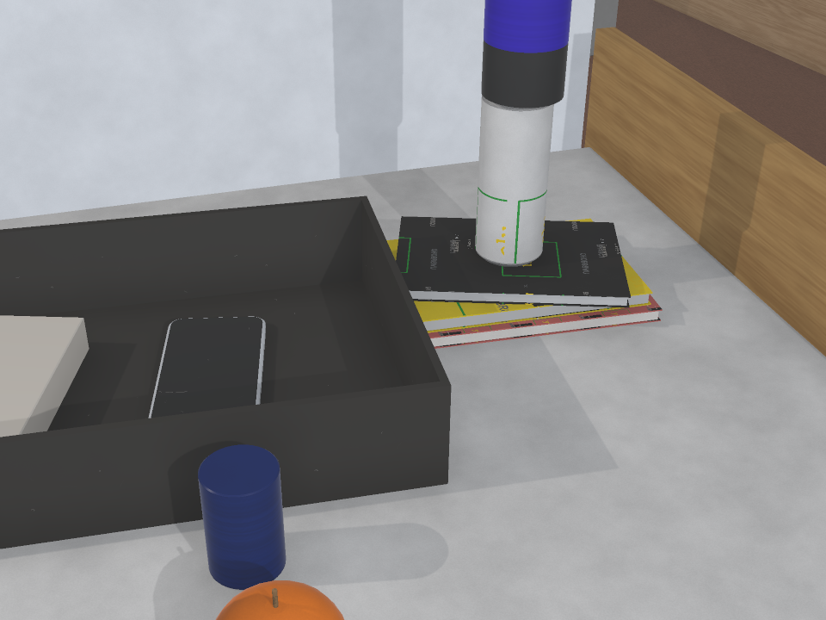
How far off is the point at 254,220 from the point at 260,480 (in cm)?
30.9

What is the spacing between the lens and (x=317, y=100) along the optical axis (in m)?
1.091

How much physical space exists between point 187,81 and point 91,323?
30.1cm

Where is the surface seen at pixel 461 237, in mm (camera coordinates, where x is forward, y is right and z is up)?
(906, 39, 59)

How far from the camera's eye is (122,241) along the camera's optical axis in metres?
0.837

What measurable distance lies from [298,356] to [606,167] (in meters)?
0.438

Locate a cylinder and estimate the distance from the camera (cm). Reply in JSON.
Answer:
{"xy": [243, 516], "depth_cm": 58.8}

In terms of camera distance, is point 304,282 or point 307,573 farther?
point 304,282

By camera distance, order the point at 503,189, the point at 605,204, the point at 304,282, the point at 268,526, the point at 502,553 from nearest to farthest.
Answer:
1. the point at 268,526
2. the point at 502,553
3. the point at 503,189
4. the point at 304,282
5. the point at 605,204

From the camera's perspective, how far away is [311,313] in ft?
2.812

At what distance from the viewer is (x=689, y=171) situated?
96.3 cm

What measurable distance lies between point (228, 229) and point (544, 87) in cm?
26.1

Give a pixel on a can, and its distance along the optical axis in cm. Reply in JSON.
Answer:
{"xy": [512, 182], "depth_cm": 82.3}

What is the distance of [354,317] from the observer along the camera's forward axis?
85.3cm

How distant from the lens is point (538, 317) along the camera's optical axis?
0.840m

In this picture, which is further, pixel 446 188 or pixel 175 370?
pixel 446 188

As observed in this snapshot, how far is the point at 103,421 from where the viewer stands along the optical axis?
0.739 meters

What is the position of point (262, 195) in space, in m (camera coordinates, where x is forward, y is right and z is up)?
(1.039, -0.140, 0.106)

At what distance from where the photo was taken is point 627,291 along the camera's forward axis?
834mm
